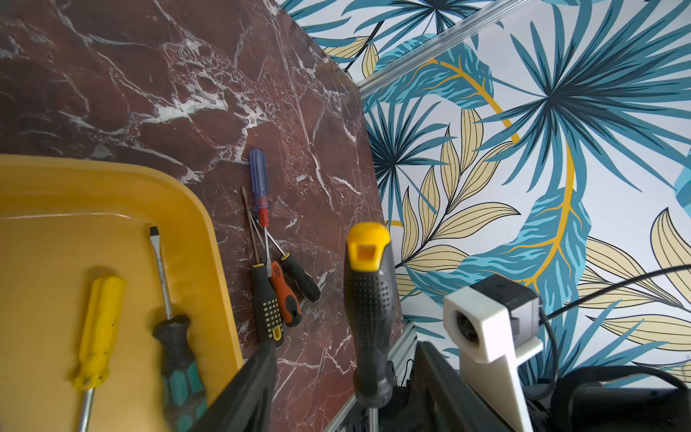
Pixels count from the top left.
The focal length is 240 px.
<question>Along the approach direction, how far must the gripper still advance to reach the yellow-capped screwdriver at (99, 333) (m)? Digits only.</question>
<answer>0.05</answer>
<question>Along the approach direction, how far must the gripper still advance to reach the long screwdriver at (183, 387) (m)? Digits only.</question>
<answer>0.05</answer>
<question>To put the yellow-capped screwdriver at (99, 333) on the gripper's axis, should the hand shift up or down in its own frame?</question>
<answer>down</answer>
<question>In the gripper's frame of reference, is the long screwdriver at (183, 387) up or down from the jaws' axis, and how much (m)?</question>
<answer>0.12 down</answer>
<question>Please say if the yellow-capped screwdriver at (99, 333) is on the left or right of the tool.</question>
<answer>left</answer>
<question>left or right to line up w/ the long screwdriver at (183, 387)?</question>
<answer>left</answer>
